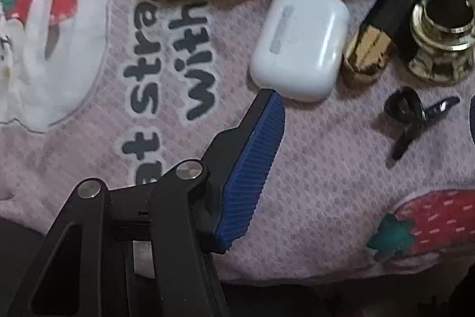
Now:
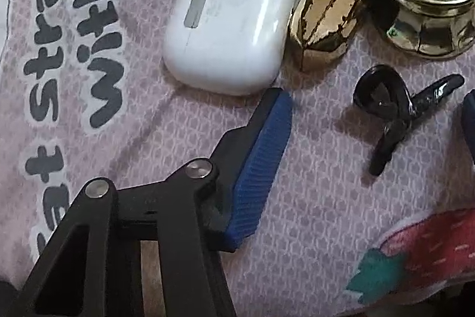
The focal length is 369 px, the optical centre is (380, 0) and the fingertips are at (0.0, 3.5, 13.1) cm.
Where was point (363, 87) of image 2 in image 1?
[391, 100]
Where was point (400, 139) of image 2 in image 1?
[414, 137]
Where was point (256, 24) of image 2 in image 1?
[320, 53]
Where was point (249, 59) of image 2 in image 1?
[315, 77]
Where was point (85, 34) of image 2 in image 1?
[180, 50]
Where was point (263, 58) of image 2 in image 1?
[325, 77]
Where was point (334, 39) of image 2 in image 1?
[375, 68]
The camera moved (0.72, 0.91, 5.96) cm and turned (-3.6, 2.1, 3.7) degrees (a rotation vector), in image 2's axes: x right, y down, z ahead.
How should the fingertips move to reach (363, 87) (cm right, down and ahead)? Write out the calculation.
In image 1: (391, 100)
Lens distortion: small
With the camera's turn undone = (391, 100) rotated by (3.6, -2.1, -3.7) degrees = (383, 75)
Shift in x = 383 - 363 = 20 px
Pixels from centre = 383 - 380 = 3 px
Depth = (focal length * move right - pixels from centre * move ahead) / shift = (369 * 0.72 - 3 * 5.96) / 20 = (265.68 - 17.88) / 20 = 247.8 / 20 = 12.4 cm
Right of the camera = (x - centre x) * depth / focal length = (363 - 380) * 12.4 / 369 = -0.6 cm
Down from the camera = (y - centre y) * depth / focal length = (87 - 0) * 12.4 / 369 = 2.9 cm
Offset = (right, down, depth) - fingertips = (-0.6, 2.9, 12.4) - (0.0, 3.5, 13.1) = (-0.6, -0.6, -0.7) cm
Would the fingertips close on that exact spot? yes
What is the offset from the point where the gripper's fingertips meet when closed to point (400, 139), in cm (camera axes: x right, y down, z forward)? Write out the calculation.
In image 1: (414, 137)
Lens distortion: small
With the camera's turn undone = (414, 137) rotated by (3.6, -2.1, -3.7) degrees = (408, 109)
Shift in y = 109 - 139 = -30 px
Pixels from centre = 109 - 0 = 109 px
Depth = (focal length * move down - pixels from centre * move ahead) / shift = (369 * 0.91 - 109 * 5.96) / (-30) = (335.79 - 649.64) / (-30) = -313.85 / (-30) = 10.5 cm
Right of the camera ~ 0.6 cm
Down from the camera ~ 4.2 cm
Offset = (right, down, depth) - fingertips = (0.6, 4.2, 10.5) - (0.0, 3.5, 13.1) = (0.6, 0.7, -2.6) cm
Would the fingertips close on that exact spot? maybe
